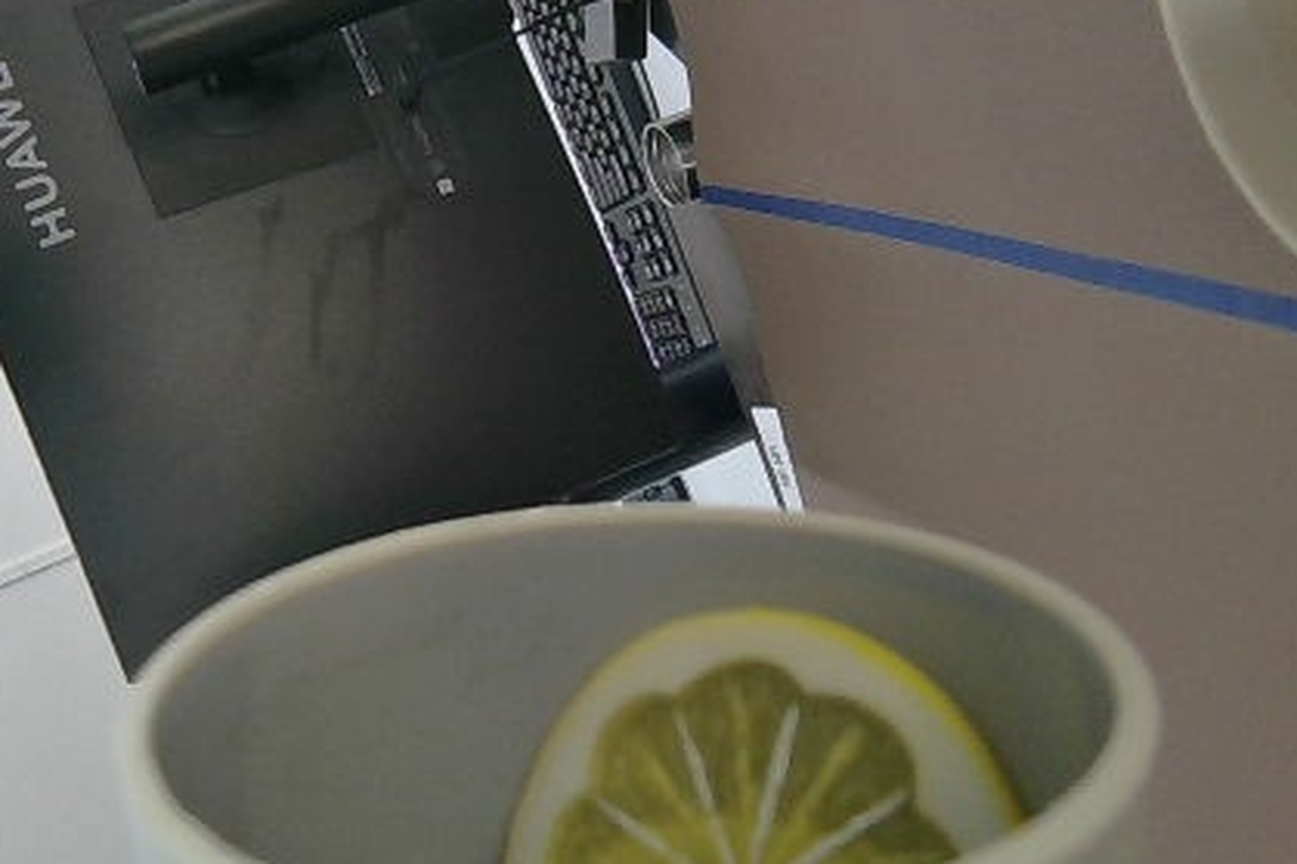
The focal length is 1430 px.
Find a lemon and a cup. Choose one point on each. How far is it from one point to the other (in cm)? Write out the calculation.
Lemon: at (747, 760), depth ≈ 14.5 cm
Cup: at (332, 735), depth ≈ 14.5 cm
Offset across the image ≈ 4.2 cm
Depth offset = 14.5 − 14.5 = 0.0 cm
Total distance = √(offset across the image² + depth offset²) = √(4.2² + 0.0²) = 4.2 cm
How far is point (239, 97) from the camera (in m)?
0.75
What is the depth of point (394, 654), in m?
0.15
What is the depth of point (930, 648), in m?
0.15
